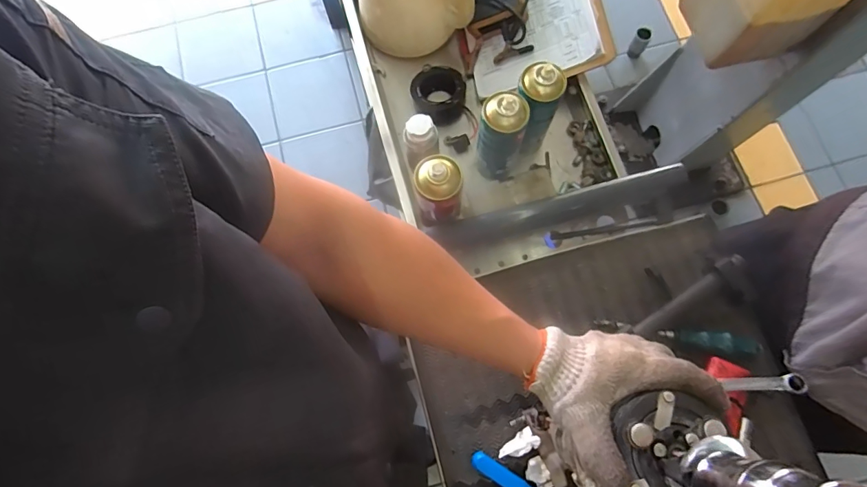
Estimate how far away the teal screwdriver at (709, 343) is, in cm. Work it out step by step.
Edge pixels: (659, 336), (756, 341)
Physical span across the view ≈ 12.2 cm
Span in pixels = sqrt((756 - 659)^2 + (341 - 336)^2) = 97 px
Focal length ≈ 450 px
Distance from the camera = focal length * physical span / span in pixels = 450 * 12.2 / 97 = 56.6 cm
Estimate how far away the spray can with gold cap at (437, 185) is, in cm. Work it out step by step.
Edge pixels: (438, 154), (438, 222)
Physical span across the view ≈ 9.4 cm
Span in pixels = 222 - 154 = 68 px
Distance from the camera = focal length * physical span / span in pixels = 450 * 9.4 / 68 = 62.2 cm
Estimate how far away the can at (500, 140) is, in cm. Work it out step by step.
Edge pixels: (509, 91), (494, 180)
Physical span across the view ≈ 13.1 cm
Span in pixels = sqrt((509 - 494)^2 + (180 - 91)^2) = 90 px
Distance from the camera = focal length * physical span / span in pixels = 450 * 13.1 / 90 = 65.5 cm
